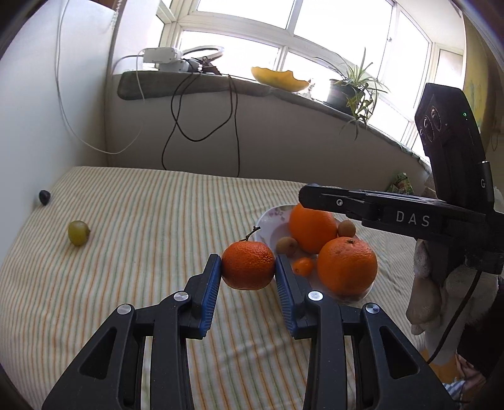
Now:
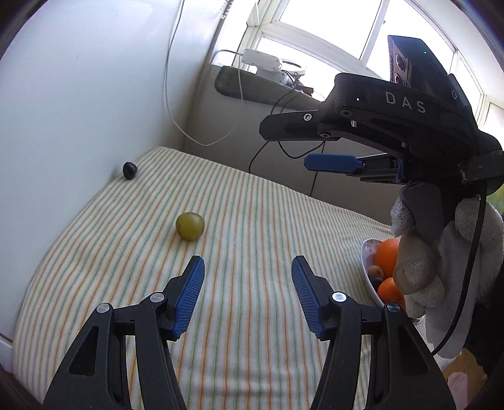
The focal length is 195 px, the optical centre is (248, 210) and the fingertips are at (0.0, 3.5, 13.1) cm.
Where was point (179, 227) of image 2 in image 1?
[69, 236]
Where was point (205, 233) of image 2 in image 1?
[92, 236]
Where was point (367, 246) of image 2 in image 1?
[276, 214]
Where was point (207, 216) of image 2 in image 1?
[96, 221]
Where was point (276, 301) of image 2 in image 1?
[144, 292]
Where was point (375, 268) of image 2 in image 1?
[286, 240]
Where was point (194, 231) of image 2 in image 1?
[79, 237]
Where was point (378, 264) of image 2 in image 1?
[291, 235]
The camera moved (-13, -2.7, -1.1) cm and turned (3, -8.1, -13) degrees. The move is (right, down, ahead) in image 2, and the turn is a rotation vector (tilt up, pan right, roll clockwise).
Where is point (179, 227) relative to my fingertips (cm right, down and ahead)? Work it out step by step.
Match in image 1: (69, 236)
Lens distortion: too large to triangulate
Estimated depth ≈ 20.6 cm
Right of the camera ≈ -7.7 cm
Down from the camera ≈ 1.9 cm
Offset = (right, down, depth) - fingertips = (-7.7, 1.9, 20.6) - (0.0, 3.5, 13.1) = (-7.7, -1.6, 7.5) cm
Between the fingers? no
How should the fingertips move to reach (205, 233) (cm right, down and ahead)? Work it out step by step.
Match in image 1: (92, 236)
Lens distortion: too large to triangulate
Estimated depth ≈ 23.4 cm
Right of the camera = (x - centre x) * depth / focal length = (205 - 248) * 23.4 / 195 = -5.2 cm
Down from the camera = (y - centre y) * depth / focal length = (233 - 210) * 23.4 / 195 = 2.8 cm
Offset = (right, down, depth) - fingertips = (-5.2, 2.8, 23.4) - (0.0, 3.5, 13.1) = (-5.2, -0.7, 10.3) cm
Between the fingers? no
